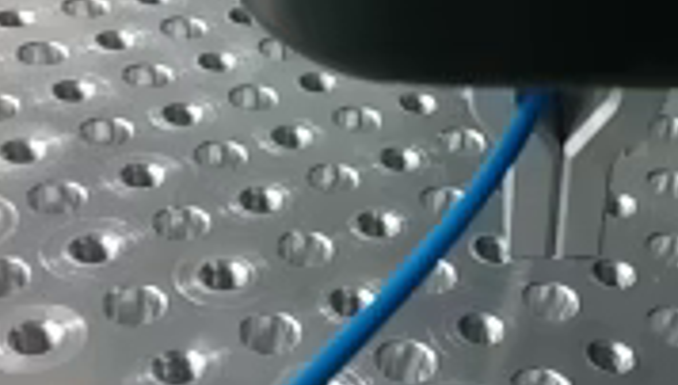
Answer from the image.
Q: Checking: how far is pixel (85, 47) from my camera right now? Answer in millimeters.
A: 228 mm
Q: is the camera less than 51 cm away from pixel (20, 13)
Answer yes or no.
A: yes
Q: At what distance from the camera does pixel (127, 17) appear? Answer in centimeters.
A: 24.0 cm
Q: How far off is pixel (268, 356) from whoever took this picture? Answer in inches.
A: 6.5 in
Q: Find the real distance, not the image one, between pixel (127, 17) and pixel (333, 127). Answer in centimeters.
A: 5.4 cm
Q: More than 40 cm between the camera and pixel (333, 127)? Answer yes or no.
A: no
